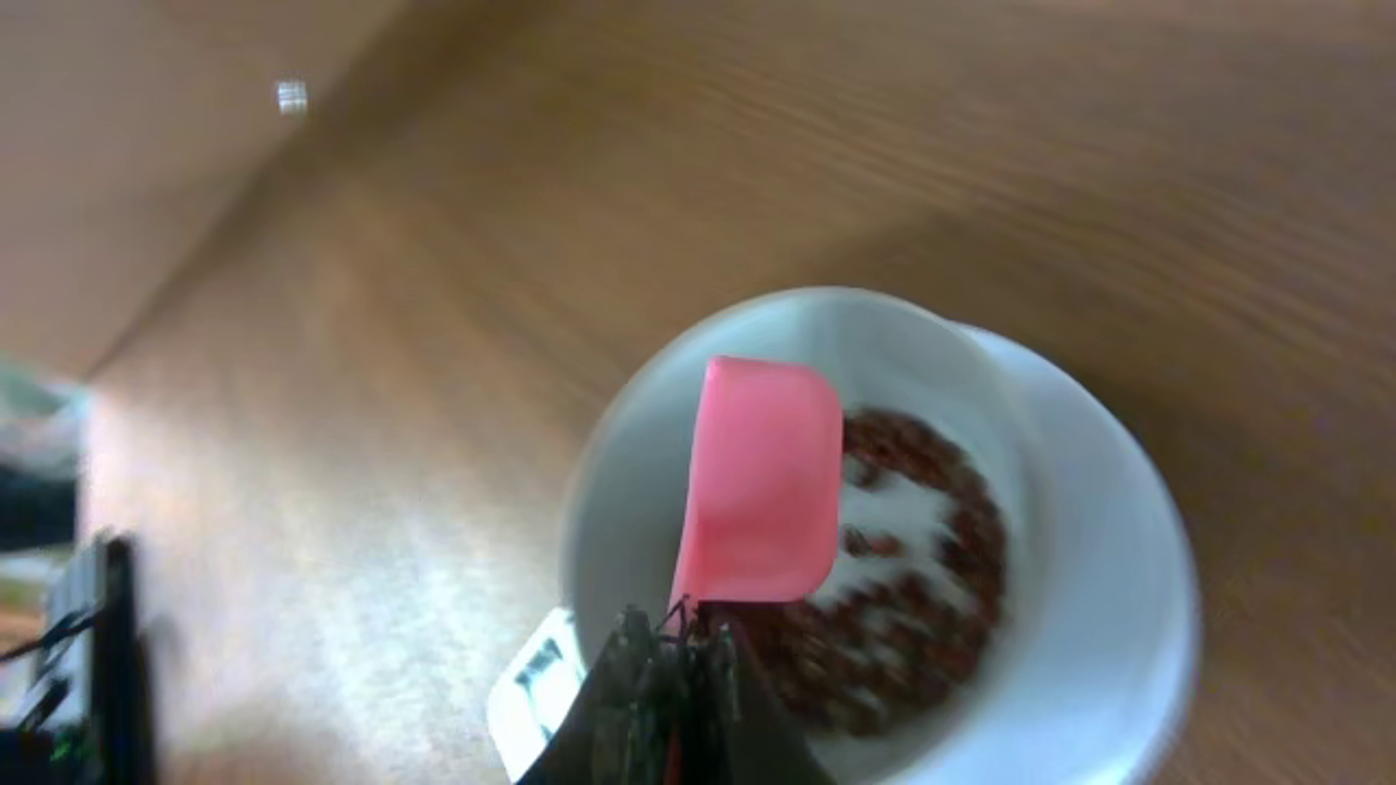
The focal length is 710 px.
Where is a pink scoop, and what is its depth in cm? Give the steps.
Position in the image: (757, 548)
Edge pixels: (750, 601), (784, 363)
Size in the image = sqrt((784 - 750)^2 + (601 - 363)^2) = 240 px
True size: about 3.6 cm
Depth = focal length * true size / size in the image = 710 * 3.6 / 240 = 10.7 cm
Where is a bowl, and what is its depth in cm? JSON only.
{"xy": [899, 360], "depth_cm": 19.0}
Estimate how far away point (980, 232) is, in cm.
27.1
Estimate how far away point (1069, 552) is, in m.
0.170
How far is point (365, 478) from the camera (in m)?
0.411
